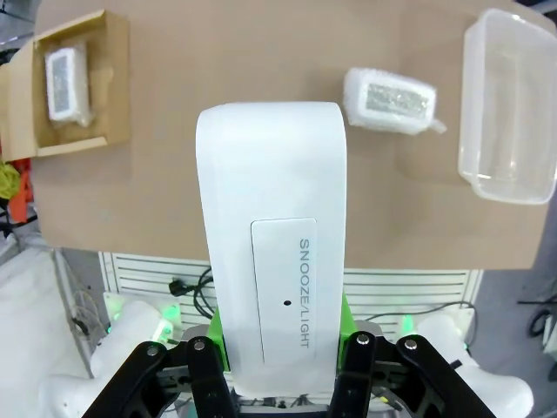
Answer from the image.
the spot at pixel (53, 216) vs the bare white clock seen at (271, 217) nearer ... The bare white clock seen at (271, 217)
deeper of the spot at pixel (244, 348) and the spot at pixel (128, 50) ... The spot at pixel (128, 50)
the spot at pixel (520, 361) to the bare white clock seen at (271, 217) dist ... 276.6 cm
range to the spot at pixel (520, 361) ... 176.0 cm
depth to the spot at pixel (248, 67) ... 50.5 cm
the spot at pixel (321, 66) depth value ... 49.9 cm
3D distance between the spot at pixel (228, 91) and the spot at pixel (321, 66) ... 16.6 cm
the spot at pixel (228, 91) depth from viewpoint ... 51.9 cm
